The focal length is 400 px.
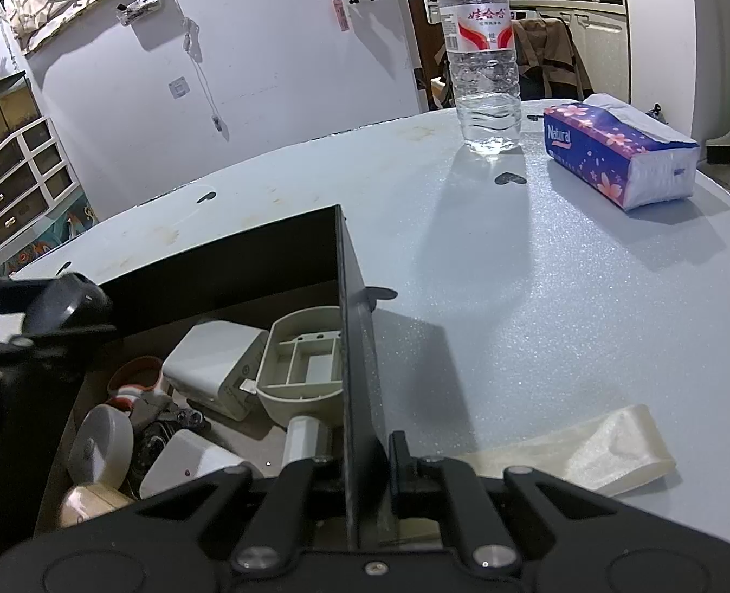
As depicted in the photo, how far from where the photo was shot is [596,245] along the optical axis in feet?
0.755

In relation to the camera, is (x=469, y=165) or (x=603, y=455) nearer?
(x=603, y=455)

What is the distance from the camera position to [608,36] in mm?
1311

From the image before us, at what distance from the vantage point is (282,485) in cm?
7.6

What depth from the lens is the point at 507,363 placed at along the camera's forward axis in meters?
0.181

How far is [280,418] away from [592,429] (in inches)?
5.29

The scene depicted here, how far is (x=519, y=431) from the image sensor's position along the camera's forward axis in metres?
0.153

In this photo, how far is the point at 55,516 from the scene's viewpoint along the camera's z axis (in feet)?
0.470

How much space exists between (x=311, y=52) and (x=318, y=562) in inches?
46.47

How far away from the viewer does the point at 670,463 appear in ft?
0.365

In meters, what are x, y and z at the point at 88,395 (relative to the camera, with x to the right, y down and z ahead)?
(-0.182, 0.059, 0.211)

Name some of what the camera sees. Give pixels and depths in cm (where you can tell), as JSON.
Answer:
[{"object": "white disc", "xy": [101, 448], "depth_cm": 16.2}, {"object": "white adapter", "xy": [214, 367], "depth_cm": 18.3}, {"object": "translucent plastic strip", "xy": [588, 453], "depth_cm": 13.0}, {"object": "pale table", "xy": [534, 291], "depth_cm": 21.2}, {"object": "purple tissue pack", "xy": [621, 150], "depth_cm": 22.6}, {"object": "clear water bottle", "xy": [485, 63]}]

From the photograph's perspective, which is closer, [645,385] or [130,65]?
[645,385]

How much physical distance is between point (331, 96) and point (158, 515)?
1.175m

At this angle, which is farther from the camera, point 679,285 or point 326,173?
point 326,173

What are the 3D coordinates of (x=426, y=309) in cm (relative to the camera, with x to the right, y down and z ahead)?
(3.4, 0.7, 22.2)

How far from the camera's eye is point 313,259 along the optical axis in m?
0.210

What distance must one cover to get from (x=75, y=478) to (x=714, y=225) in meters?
0.456
